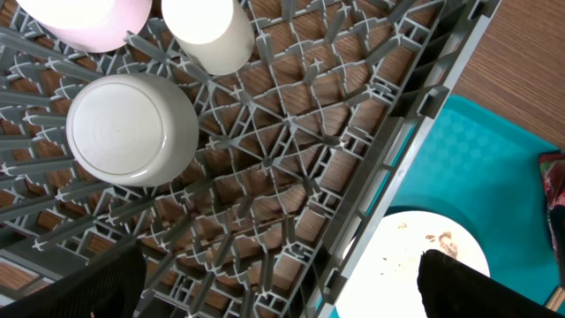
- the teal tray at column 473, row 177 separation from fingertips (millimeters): 348
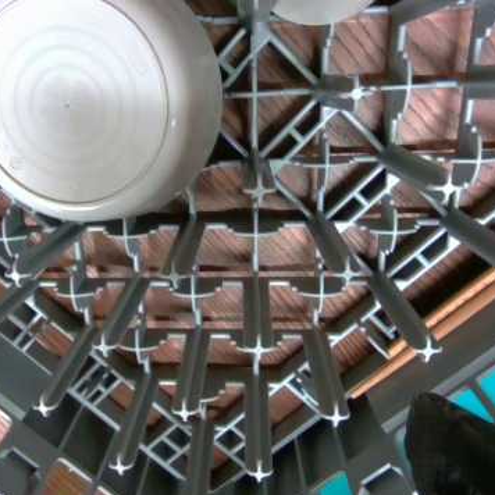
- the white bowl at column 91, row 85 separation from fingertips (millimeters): 131
